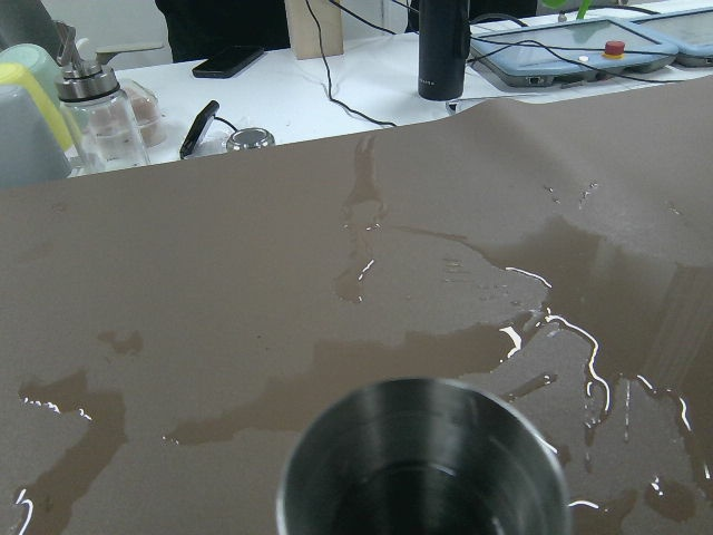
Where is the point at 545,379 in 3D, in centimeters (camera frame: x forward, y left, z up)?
(24.4, -8.9, -5.1)

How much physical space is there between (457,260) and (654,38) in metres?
0.82

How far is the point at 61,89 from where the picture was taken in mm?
444

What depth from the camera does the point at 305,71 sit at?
3.090 ft

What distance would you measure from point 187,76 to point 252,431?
88.9 cm

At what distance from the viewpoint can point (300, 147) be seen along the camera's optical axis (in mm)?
456

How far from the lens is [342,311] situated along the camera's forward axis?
288mm

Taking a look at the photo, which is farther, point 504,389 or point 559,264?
point 559,264

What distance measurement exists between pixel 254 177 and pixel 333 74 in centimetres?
57.8

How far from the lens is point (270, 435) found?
22.8cm

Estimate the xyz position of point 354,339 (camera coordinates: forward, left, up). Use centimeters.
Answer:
(27.1, 0.1, -3.6)

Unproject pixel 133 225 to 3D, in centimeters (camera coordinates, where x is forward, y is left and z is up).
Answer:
(37.0, 16.0, 3.2)

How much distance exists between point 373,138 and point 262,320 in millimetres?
237

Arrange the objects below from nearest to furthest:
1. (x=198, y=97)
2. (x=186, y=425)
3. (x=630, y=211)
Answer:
(x=186, y=425) → (x=630, y=211) → (x=198, y=97)

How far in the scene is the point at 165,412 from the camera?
0.24 metres

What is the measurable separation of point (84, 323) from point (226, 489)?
14.4 cm

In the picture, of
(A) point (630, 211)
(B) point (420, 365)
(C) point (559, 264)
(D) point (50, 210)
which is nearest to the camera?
(B) point (420, 365)

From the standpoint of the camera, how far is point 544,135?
1.447 ft

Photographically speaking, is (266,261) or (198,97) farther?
(198,97)

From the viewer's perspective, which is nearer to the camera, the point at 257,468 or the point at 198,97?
the point at 257,468

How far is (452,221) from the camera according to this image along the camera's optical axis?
35.2 centimetres

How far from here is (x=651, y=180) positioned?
378 mm

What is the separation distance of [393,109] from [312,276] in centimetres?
53.4
